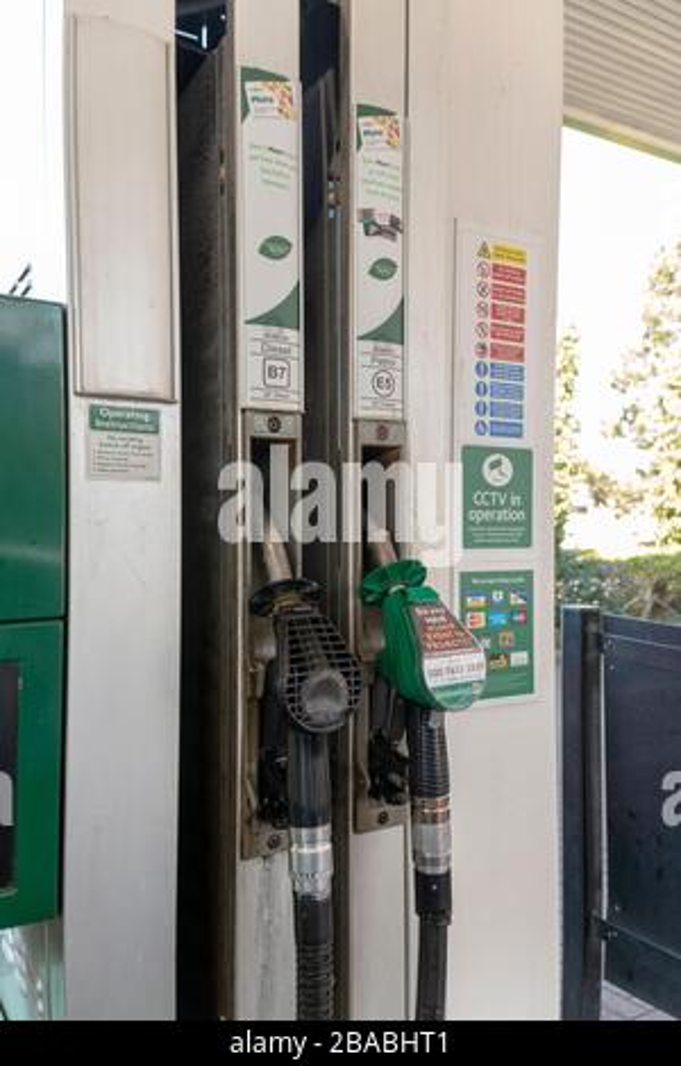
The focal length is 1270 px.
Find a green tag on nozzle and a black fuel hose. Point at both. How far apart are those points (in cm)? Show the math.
Green tag on nozzle: at (423, 640), depth: about 197.8 cm
Black fuel hose: at (430, 856), depth: about 203.3 cm
Gap across the image: about 35.0 cm
Depth gap = 203.3 - 197.8 = 5.5 cm
Straight-line distance = sqrt(gap across the image^2 + depth gap^2) = sqrt(35.0^2 + 5.5^2) = 35.4 cm
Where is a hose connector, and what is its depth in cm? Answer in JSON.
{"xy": [432, 835], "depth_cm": 202.4}
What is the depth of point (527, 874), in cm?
251.9
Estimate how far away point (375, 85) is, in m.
2.184
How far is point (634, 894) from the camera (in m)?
2.747
